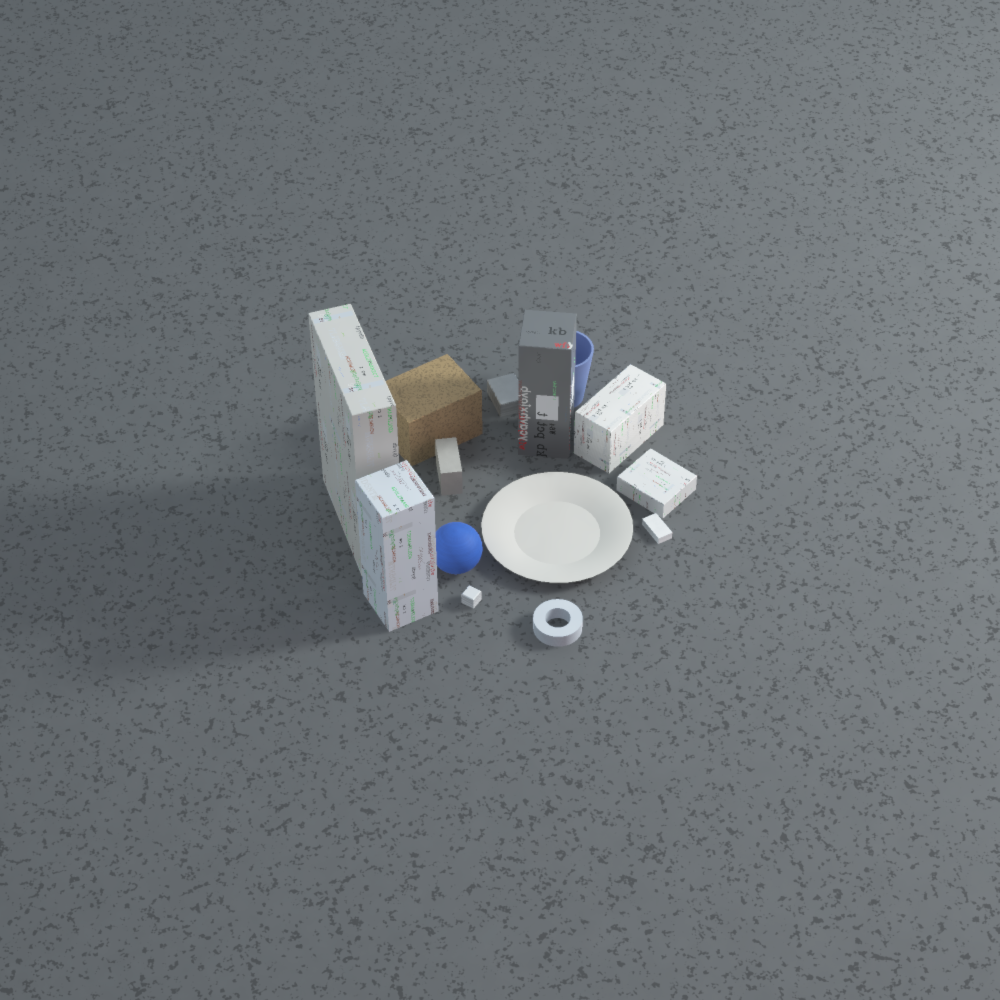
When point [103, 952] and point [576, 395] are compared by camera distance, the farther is point [576, 395].
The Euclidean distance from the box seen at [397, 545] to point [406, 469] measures 0.1 m.
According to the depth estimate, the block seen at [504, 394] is 2.9 m from the camera.
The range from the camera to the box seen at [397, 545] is 2.6 m.
